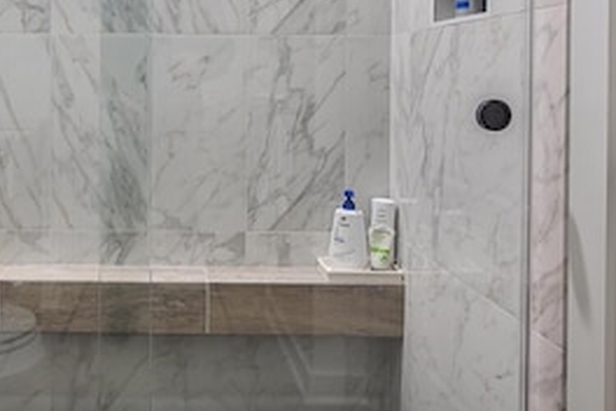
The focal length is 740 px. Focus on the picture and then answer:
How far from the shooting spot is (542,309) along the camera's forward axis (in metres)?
1.42

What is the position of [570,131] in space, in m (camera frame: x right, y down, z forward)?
(0.40, -0.13, 1.30)

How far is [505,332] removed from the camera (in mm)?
1510

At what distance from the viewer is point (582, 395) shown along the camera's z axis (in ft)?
4.41

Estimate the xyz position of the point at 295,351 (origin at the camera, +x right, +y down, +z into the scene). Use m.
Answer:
(-0.04, 0.28, 1.55)

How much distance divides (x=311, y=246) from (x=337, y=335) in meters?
0.19

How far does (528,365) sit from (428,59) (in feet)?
1.90

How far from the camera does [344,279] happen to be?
61.6 inches

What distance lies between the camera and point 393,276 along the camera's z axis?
159 cm

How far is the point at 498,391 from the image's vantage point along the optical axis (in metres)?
1.54

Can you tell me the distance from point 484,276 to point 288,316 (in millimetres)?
375

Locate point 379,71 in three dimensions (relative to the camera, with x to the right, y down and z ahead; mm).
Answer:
(135, -269, 1512)

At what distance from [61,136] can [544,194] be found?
0.85m

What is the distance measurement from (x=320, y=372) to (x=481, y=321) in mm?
320

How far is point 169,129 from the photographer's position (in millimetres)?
1387

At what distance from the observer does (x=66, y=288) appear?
1369 mm

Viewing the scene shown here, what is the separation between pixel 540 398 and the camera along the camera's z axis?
4.72ft

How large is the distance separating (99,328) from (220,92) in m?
0.50
